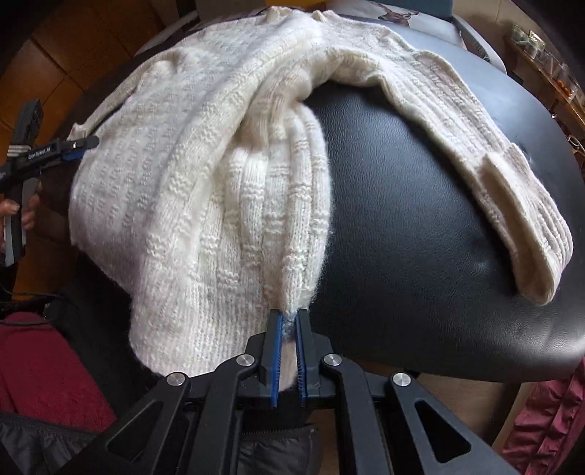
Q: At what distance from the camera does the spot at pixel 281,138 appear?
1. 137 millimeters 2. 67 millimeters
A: 1
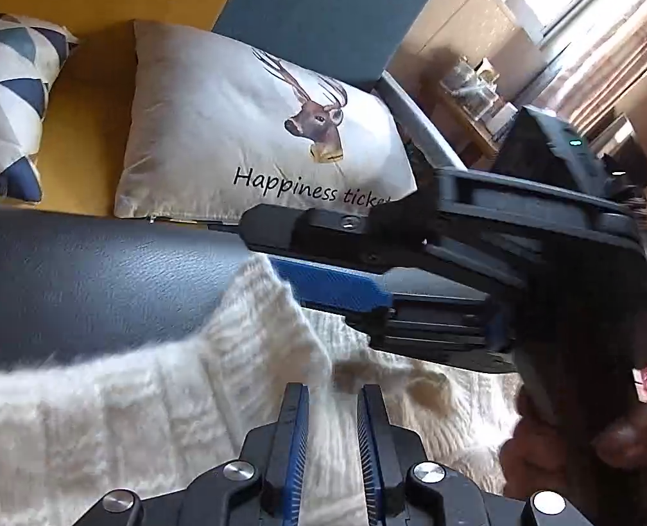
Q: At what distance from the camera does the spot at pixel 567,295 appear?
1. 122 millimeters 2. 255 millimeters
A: 1
